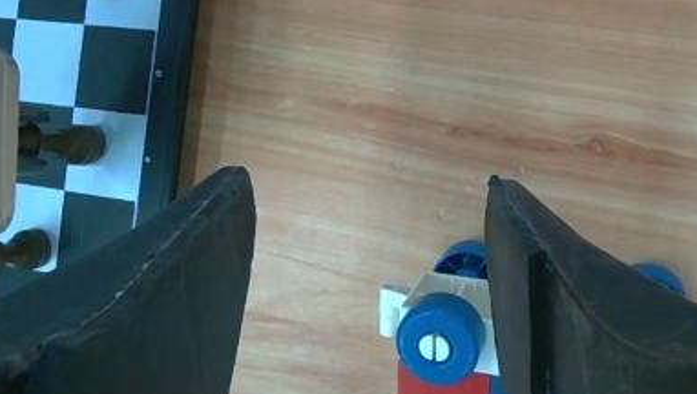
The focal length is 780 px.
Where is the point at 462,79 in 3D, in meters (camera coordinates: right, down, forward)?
(0.045, -0.046, 0.303)

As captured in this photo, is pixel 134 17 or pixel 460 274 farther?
pixel 134 17

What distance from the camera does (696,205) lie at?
0.28 meters

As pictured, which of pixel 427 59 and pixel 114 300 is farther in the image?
pixel 427 59

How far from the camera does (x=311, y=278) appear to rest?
330 millimetres

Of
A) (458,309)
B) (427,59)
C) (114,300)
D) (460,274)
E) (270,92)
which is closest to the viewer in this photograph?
(114,300)

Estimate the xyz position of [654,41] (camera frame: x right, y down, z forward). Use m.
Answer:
(0.113, -0.057, 0.279)

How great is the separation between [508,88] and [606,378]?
245 millimetres

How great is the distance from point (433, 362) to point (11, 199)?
0.14 m

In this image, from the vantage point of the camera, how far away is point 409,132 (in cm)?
31.2

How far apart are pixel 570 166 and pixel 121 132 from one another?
183 mm

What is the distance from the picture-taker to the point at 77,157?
325 mm

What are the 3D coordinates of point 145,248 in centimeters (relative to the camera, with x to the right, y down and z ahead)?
(-2.7, 0.7, 10.8)

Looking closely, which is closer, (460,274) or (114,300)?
(114,300)

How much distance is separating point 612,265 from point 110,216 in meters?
0.27

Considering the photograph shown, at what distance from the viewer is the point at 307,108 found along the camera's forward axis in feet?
1.07

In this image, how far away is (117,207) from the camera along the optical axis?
1.096 ft

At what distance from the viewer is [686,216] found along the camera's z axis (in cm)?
28.0

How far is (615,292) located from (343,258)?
0.791 ft

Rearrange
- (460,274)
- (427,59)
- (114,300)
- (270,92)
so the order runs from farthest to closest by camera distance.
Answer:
(270,92)
(427,59)
(460,274)
(114,300)

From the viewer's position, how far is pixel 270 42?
0.33 metres

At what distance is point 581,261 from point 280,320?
0.816 ft

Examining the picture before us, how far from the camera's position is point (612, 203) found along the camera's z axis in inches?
11.33
